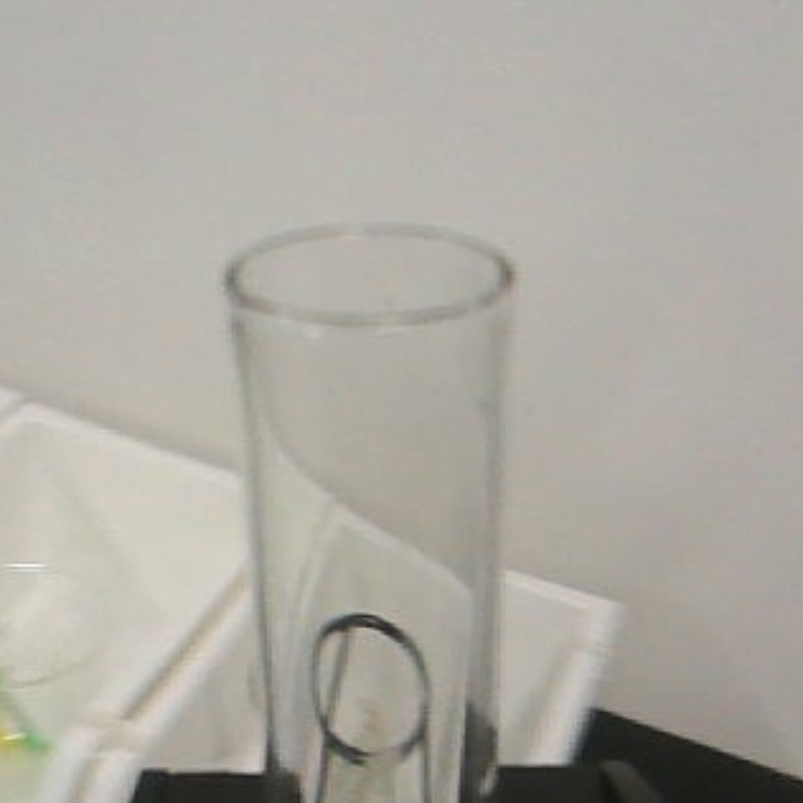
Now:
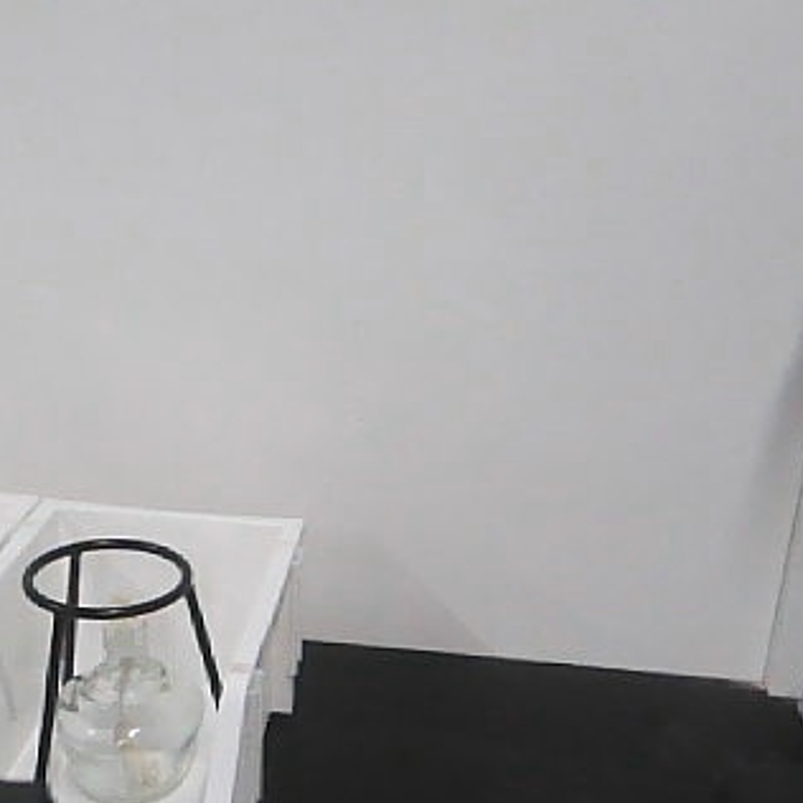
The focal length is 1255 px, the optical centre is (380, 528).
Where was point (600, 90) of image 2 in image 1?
out of view
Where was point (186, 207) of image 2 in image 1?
[585, 193]
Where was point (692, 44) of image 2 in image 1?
out of view
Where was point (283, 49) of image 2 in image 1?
[784, 7]
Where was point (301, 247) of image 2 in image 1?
[726, 277]
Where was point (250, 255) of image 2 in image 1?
[653, 272]
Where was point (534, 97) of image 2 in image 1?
out of view
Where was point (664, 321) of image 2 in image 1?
out of view
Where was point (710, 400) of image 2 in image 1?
out of view
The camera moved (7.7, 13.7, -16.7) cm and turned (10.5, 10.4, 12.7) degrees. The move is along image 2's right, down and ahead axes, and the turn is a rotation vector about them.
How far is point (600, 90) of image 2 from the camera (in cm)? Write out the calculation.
Same point in image 1: out of view, so can't triangulate
Depth by eye ≈ 67.1 cm
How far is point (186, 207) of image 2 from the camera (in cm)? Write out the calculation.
Same point in image 1: (585, 193)
Lens distortion: small
With the camera's turn undone = (585, 193) rotated by (-10.5, -10.4, -12.7) degrees = (303, 421)
Parallax in y = 421 − 207 = 214 px
Pixels from centre = 421 − 528 = -107 px
Depth = (focal length × move down − pixels from centre × move ahead) / parallax = (1255 × 13.7 − (-107) × (-16.7)) / 214 = (17193.5 − 1786.9) / 214 = 15406.6 / 214 = 72.0 cm
